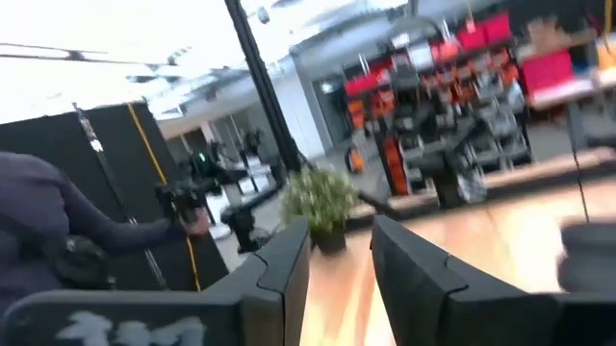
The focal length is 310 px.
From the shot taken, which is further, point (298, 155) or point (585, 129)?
point (585, 129)

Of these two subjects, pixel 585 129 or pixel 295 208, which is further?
pixel 585 129

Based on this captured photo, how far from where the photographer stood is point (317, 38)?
4702 mm

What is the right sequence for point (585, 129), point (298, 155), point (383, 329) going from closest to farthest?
point (383, 329) < point (298, 155) < point (585, 129)

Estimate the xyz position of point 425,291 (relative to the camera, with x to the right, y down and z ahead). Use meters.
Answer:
(0.025, 0.025, 0.066)

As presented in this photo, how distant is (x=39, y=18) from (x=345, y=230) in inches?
133.29

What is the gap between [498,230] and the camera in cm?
60.3

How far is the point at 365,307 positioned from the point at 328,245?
23.3 cm

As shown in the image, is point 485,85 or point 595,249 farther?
point 485,85

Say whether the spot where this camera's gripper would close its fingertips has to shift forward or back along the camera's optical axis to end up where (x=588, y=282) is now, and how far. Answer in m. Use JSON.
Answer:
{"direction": "forward", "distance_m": 0.210}

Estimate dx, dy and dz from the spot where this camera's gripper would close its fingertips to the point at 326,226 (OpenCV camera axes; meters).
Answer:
(0.027, 0.094, 0.571)

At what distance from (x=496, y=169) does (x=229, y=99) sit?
12.336 feet

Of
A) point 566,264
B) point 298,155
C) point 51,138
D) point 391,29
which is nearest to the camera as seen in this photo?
point 566,264

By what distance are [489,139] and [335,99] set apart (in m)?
2.96

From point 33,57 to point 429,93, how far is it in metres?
3.05

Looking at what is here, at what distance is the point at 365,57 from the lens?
15.273ft

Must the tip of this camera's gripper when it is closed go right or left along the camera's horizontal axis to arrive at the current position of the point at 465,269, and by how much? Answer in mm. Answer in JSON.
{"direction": "right", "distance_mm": 23}

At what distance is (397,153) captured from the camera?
2526 millimetres

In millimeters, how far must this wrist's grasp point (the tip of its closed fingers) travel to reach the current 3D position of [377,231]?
17

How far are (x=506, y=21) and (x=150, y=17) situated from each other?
329.8 centimetres

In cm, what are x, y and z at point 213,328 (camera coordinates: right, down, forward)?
(-1.1, 1.8, 3.6)

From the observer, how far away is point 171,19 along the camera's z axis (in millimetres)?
3450

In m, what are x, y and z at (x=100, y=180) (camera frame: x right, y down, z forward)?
(-1.411, 0.038, 2.086)

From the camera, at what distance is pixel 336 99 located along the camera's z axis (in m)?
4.73

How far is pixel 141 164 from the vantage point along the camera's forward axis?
7.827ft

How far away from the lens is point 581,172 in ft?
2.17

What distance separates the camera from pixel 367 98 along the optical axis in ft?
8.68
